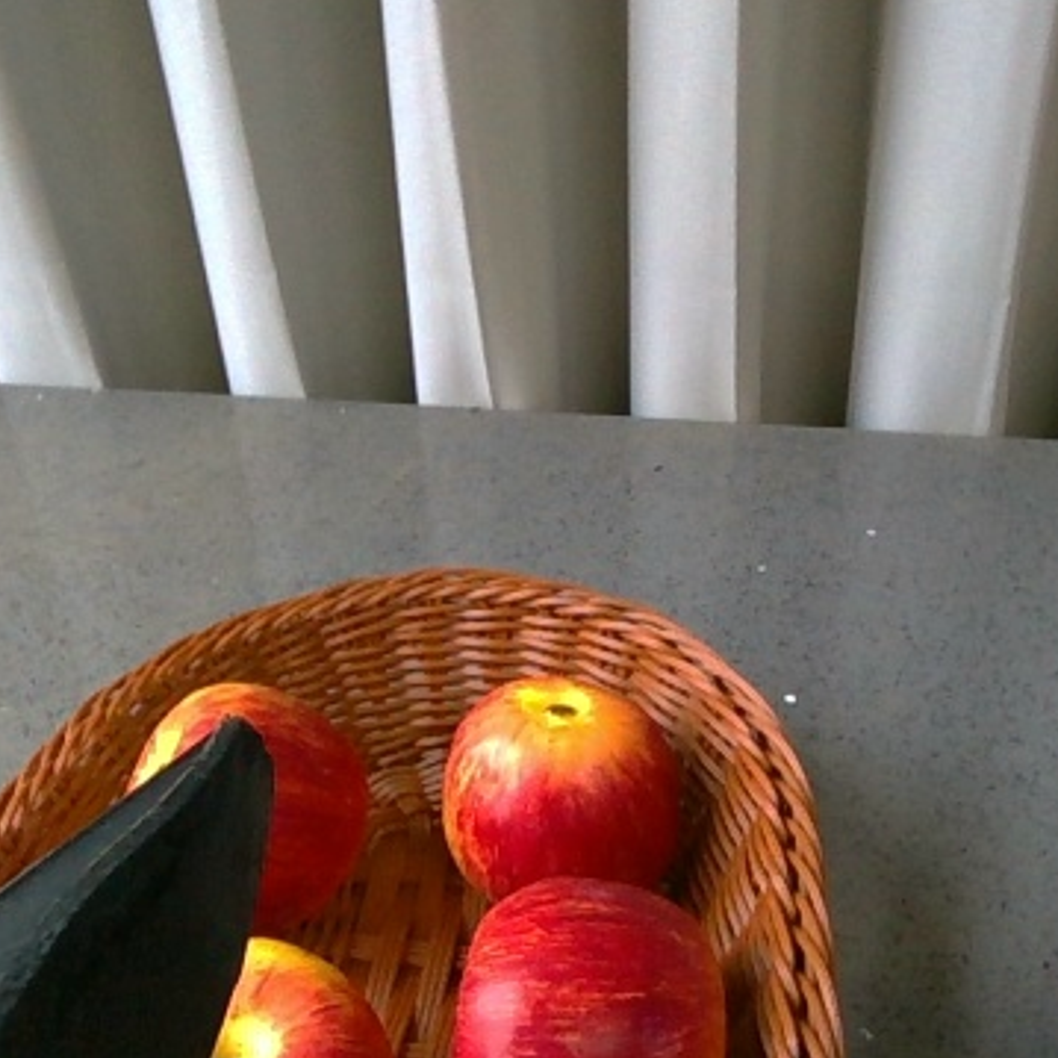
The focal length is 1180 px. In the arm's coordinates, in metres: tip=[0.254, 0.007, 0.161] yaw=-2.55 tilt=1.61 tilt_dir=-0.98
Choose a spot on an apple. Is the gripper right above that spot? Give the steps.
Apple: pixel (587, 1044)
Going straight down, the gripper lands: below the image
Offset right in the image ≈ -0.015 m
Offset up in the image ≈ 0.089 m
Image right, in the arm's axes = (cos(yaw), sin(yaw)) = (cos(-2.55), sin(-2.55)) = (-0.830, -0.558)
Image up, in the arm's axes = (-sin(yaw), cos(yaw)) = (0.558, -0.830)
Move = offset right * image right + offset up * image up = -0.015 * (-0.830, -0.558) + 0.089 * (0.558, -0.830) = (0.062, -0.065) m
Target = tip + move = (0.254, 0.007) + (0.062, -0.065) = (0.316, -0.058) m
Length of the move = sqrt(0.062^2 + (-0.065)^2) = 0.090 m
Lined up (within 0.02 m)? 0.090 >= 0.02, so no
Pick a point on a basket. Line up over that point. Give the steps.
Basket: pixel (390, 652)
Going straight down, the gripper lands: below the image
Offset right in the image ≈ -0.092 m
Offset up in the image ≈ 0.277 m
Image right, in the arm's axes = (cos(yaw), sin(yaw)) = (cos(-2.55), sin(-2.55)) = (-0.830, -0.558)
Image up, in the arm's axes = (-sin(yaw), cos(yaw)) = (0.558, -0.830)
Move = offset right * image right + offset up * image up = -0.092 * (-0.830, -0.558) + 0.277 * (0.558, -0.830) = (0.231, -0.179) m
Target = tip + move = (0.254, 0.007) + (0.231, -0.179) = (0.485, -0.172) m
Length of the move = sqrt(0.231^2 + (-0.179)^2) = 0.292 m
Lined up before the move (within 0.02 m)? 0.292 >= 0.02, so no
